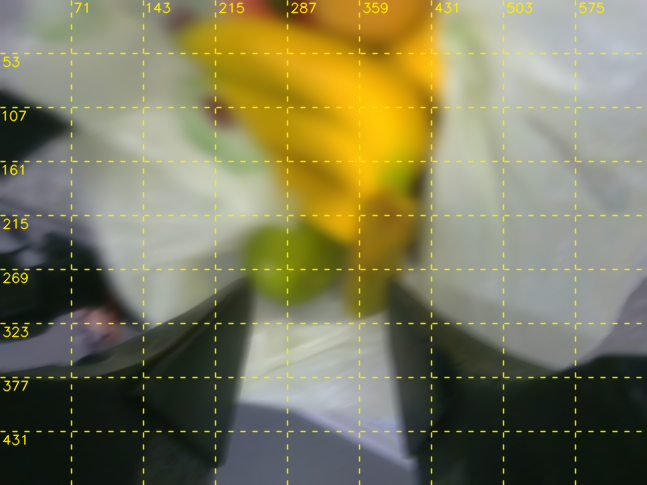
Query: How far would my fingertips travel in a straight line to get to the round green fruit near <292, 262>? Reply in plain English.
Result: 12.5 cm from the fingertips.
